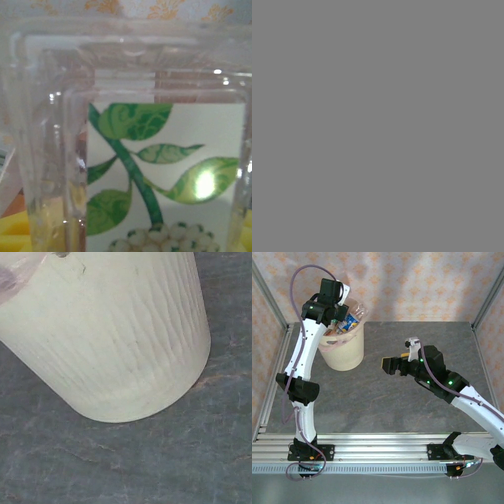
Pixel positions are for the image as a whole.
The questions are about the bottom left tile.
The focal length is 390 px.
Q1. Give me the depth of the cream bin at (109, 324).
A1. 0.352 meters.

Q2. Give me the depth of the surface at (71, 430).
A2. 0.511 meters.

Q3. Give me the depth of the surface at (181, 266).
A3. 0.376 meters.

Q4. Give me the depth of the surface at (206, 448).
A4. 0.432 meters.

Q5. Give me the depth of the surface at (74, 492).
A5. 0.456 meters.

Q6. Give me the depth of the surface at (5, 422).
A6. 0.563 meters.

